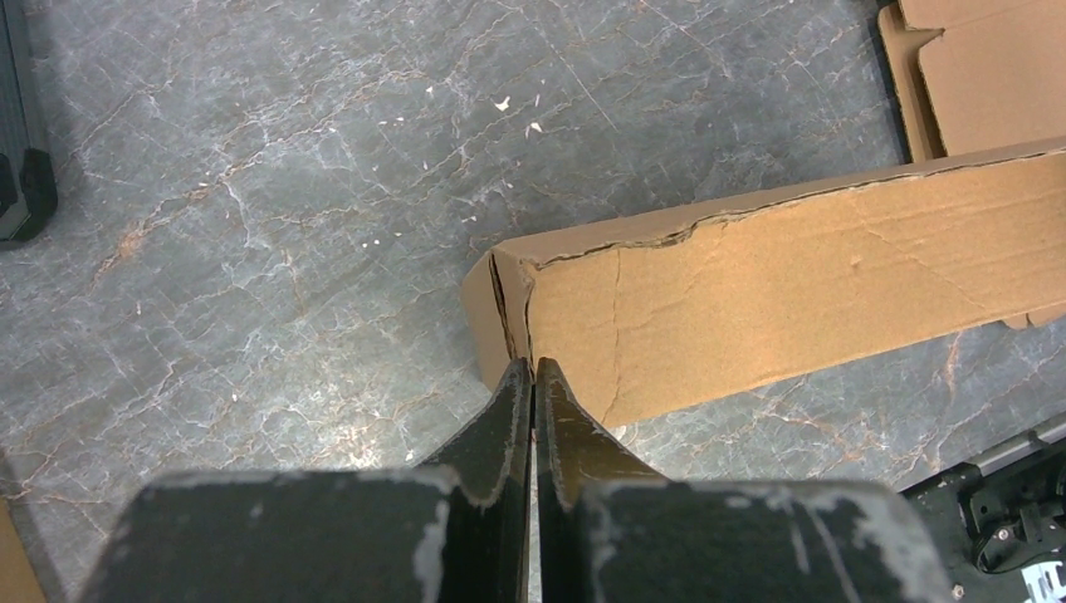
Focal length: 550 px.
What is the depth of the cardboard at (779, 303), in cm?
18.6
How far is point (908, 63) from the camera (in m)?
0.39
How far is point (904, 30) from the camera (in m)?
0.39
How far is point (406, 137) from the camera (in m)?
0.33
